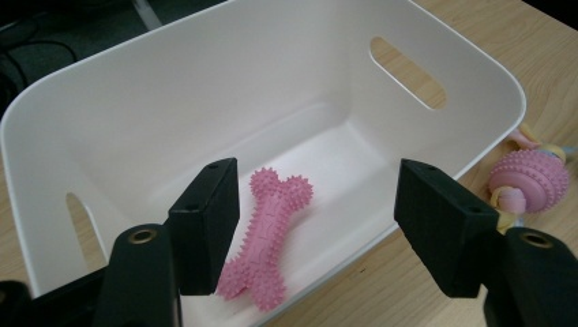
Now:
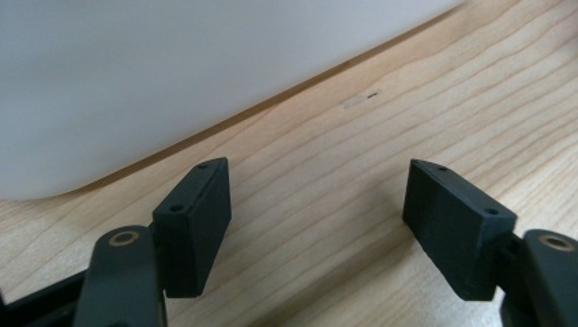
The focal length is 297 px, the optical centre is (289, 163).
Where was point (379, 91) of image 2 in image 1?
[366, 268]
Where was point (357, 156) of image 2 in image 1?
[357, 308]
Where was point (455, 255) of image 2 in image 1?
on the gripper
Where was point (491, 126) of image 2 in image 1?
[420, 286]
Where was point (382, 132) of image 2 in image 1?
[368, 293]
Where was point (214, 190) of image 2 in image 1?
on the gripper
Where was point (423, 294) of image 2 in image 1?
out of view
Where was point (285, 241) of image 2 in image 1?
out of view
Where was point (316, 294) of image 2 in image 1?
out of view
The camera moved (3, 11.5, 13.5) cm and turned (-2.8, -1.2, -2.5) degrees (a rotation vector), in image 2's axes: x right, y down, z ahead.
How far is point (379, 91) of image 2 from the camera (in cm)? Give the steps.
In image 1: (366, 268)
Lens distortion: small
With the camera's turn undone = (366, 268) rotated by (2.8, 1.2, 2.5) degrees = (367, 256)
Parallax in y = 256 − 91 = 165 px
Pixels from centre = 256 − 163 = 93 px
Depth = (focal length × move down − pixels from centre × move ahead) ÷ parallax = (297 × 11.5 − 93 × 13.5) ÷ 165 = (3415.5 − 1255.5) ÷ 165 = 2160 ÷ 165 = 13.1 cm
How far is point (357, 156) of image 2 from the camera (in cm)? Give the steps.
In image 1: (357, 308)
Lens distortion: small
With the camera's turn undone = (357, 308) rotated by (2.8, 1.2, 2.5) degrees = (356, 294)
Parallax in y = 294 − 156 = 138 px
Pixels from centre = 294 − 163 = 131 px
Depth = (focal length × move down − pixels from centre × move ahead) ÷ parallax = (297 × 11.5 − 131 × 13.5) ÷ 138 = (3415.5 − 1768.5) ÷ 138 = 1647 ÷ 138 = 11.9 cm
